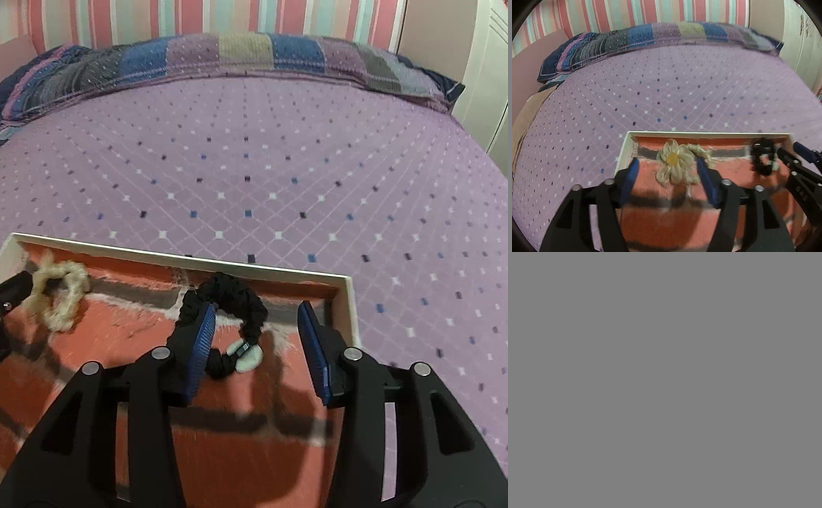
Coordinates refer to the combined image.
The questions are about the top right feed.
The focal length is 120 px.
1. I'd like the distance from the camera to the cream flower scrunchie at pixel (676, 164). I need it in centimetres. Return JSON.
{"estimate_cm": 15.7}
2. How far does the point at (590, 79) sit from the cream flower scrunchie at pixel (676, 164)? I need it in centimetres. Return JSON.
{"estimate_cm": 52.5}
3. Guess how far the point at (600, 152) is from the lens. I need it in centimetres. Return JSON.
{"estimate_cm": 20.3}
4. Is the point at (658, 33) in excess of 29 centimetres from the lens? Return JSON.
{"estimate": true}
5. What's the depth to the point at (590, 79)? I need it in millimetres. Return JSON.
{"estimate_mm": 431}
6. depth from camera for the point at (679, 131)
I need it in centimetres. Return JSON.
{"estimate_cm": 21.6}
